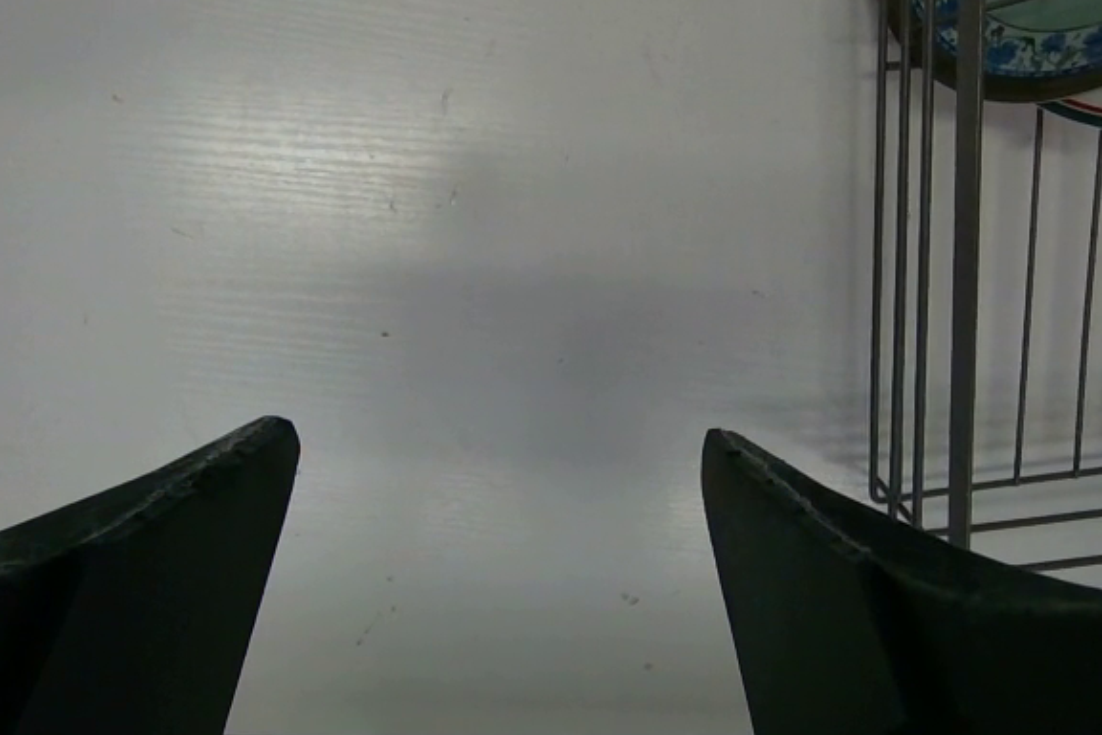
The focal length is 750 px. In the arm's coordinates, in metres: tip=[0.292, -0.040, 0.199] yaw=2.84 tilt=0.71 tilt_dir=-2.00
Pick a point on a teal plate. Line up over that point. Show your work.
Teal plate: pixel (1062, 44)
Where the gripper would land: (468, 321)
Offset right in the picture ≈ 0.252 m
Offset up in the picture ≈ 0.118 m
Picture right, in the arm's axes = (cos(yaw), sin(yaw)) = (cos(2.84), sin(2.84)) = (-0.955, 0.297)
Picture up, in the arm's axes = (-sin(yaw), cos(yaw)) = (-0.297, -0.955)
Move = offset right * picture right + offset up * picture up = 0.252 * (-0.955, 0.297) + 0.118 * (-0.297, -0.955) = (-0.276, -0.038) m
Goal = tip + move = (0.292, -0.040) + (-0.276, -0.038) = (0.016, -0.078) m
Length of the move = sqrt((-0.276)^2 + (-0.038)^2) = 0.279 m
Lined up before the move (within 0.02 m)? 0.279 >= 0.02, so no
